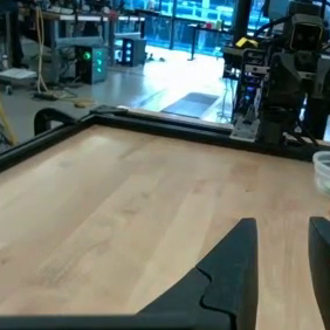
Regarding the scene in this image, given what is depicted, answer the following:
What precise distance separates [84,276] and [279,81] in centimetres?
39.4

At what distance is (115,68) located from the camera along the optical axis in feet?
18.412

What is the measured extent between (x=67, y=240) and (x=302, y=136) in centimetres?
53.0

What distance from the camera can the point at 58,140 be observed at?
2.338 feet

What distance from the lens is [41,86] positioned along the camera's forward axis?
470.7cm

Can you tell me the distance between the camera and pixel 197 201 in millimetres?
524

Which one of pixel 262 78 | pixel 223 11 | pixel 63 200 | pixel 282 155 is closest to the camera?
pixel 63 200

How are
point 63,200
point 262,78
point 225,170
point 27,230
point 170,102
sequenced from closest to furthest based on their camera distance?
point 27,230 < point 63,200 < point 262,78 < point 225,170 < point 170,102

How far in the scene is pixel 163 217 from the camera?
18.98 inches

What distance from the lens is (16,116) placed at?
372.0cm

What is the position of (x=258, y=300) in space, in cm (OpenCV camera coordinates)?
(8.8, 12.6, 34.4)

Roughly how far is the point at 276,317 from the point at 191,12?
517.8 cm

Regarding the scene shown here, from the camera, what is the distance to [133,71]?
5549mm

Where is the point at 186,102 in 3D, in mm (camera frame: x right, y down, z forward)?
(274, -740, 4527)

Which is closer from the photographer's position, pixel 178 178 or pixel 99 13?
pixel 178 178

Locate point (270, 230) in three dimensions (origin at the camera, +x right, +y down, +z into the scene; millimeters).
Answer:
(132, 83, 458)

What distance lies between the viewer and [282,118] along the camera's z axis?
726 millimetres

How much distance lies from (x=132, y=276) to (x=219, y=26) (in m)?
5.031

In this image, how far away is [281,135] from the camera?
0.737 m

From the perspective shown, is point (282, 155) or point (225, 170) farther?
point (282, 155)

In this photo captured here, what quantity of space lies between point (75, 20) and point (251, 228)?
514.5cm

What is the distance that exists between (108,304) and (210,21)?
5.100 meters

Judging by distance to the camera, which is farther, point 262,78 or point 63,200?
point 262,78
